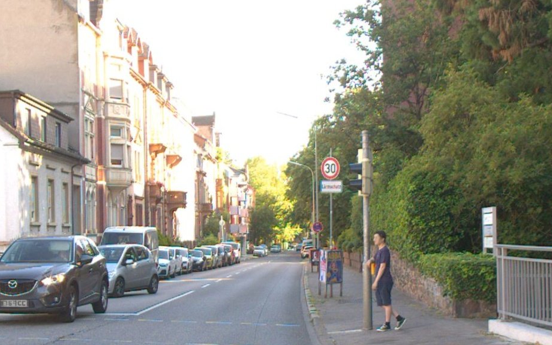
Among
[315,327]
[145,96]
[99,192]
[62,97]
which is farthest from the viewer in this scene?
[145,96]

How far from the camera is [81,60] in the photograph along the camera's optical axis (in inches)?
2111

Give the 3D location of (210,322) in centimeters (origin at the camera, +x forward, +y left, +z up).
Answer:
(1919, 132, -285)

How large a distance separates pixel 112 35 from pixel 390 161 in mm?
35130

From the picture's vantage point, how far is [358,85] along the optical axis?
34.8 m

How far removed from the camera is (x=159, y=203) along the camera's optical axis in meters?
76.8

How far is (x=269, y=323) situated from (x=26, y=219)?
2512 cm

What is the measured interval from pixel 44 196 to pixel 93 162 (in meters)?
11.3

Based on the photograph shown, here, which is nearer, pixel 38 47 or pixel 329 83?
pixel 329 83

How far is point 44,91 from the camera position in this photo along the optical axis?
52728mm

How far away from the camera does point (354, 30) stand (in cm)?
3672

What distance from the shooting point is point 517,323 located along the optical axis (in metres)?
14.9

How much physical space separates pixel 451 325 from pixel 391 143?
19.7 meters

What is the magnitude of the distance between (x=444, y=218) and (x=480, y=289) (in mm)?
4616

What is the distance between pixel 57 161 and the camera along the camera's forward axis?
47.3 metres

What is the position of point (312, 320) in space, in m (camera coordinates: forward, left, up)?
(20.13, -0.77, -2.94)

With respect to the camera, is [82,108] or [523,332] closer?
[523,332]

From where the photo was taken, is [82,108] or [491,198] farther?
[82,108]

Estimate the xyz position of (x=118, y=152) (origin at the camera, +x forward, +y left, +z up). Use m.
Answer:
(58.85, 9.61, 1.18)

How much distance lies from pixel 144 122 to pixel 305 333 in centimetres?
5757

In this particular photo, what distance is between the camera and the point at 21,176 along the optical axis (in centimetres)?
4125

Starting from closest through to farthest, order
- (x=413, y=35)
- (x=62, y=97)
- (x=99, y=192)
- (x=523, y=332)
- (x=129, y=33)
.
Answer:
(x=523, y=332)
(x=413, y=35)
(x=62, y=97)
(x=99, y=192)
(x=129, y=33)

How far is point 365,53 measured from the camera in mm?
37220
